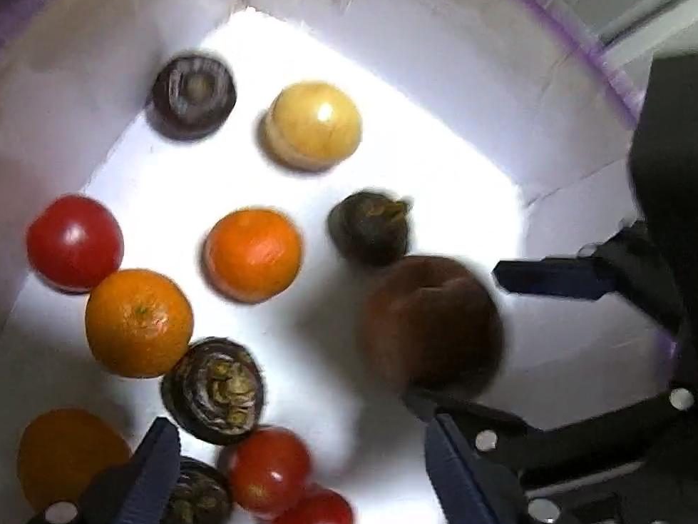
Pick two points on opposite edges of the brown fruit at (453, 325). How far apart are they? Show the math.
Physical size ~ 7.2 cm
Opposite edges: (359, 325), (504, 325)
Size in the image = 504 - 359 = 145 px
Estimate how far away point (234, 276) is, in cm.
19.1
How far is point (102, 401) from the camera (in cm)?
19.3
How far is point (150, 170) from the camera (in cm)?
21.1
